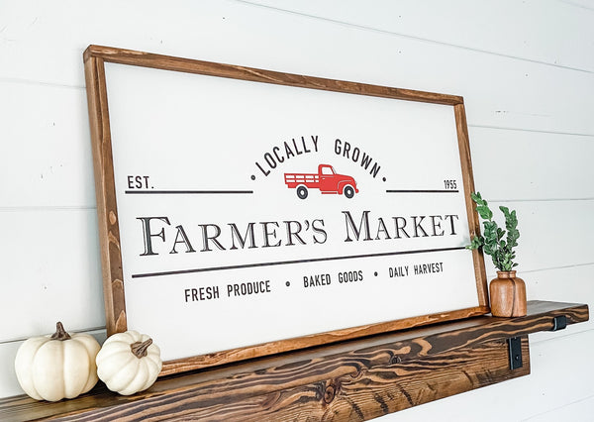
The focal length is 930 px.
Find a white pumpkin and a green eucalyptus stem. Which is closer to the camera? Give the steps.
White pumpkin: at (57, 365), depth ≈ 111.5 cm
Green eucalyptus stem: at (496, 235), depth ≈ 156.3 cm
Compare the depths: 111.5 < 156.3
Closer: white pumpkin
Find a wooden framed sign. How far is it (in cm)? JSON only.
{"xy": [274, 206], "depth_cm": 137.2}
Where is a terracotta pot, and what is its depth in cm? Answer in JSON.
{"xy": [508, 295], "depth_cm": 153.1}
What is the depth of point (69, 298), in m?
1.229
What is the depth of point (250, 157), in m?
1.360
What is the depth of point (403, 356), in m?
1.366
